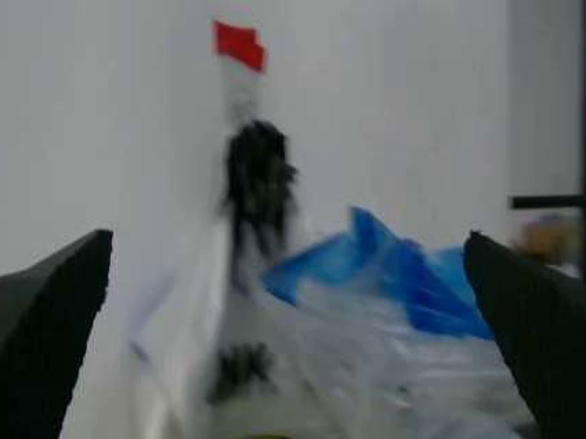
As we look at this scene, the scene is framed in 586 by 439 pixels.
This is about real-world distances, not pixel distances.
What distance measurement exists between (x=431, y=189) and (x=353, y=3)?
220 mm

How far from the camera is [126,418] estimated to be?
14.55 inches

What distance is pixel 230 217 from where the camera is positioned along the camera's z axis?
404 mm

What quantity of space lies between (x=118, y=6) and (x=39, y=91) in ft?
0.290

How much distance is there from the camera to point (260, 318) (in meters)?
0.438

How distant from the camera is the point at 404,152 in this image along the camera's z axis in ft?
1.986

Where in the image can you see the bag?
(362, 367)

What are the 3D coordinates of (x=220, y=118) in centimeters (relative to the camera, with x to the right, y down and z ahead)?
(-7.0, -7.3, 43.6)

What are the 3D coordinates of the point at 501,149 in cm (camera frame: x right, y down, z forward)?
(32.8, -8.1, 75.1)

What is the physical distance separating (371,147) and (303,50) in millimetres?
128

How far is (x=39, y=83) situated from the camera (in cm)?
33.6

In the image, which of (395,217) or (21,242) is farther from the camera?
(395,217)

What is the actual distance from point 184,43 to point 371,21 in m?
0.256

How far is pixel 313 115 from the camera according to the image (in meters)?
0.509

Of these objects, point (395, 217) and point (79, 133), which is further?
point (395, 217)

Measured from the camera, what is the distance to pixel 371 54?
1.865ft

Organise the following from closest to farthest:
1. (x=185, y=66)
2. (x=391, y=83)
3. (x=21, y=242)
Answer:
(x=21, y=242), (x=185, y=66), (x=391, y=83)

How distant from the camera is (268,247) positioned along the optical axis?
0.431 m
